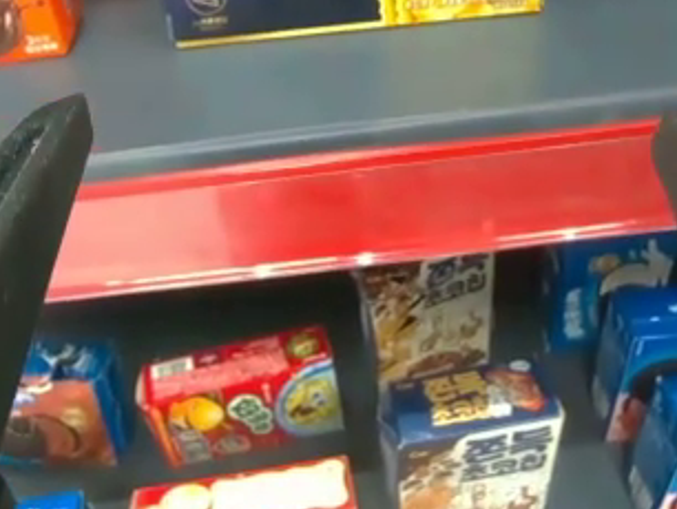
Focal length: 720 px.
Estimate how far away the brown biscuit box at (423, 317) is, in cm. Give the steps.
Physical size ≈ 11.1 cm
Endpoints: (366, 328), (492, 304)
Apparent size = sqrt((492 - 366)^2 + (328 - 304)^2) = 128 px
Distance from the camera = focal length * physical size / apparent size = 720 * 11.1 / 128 = 62.4 cm
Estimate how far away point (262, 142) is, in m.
0.257
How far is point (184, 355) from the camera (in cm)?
63.7
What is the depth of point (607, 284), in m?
0.625
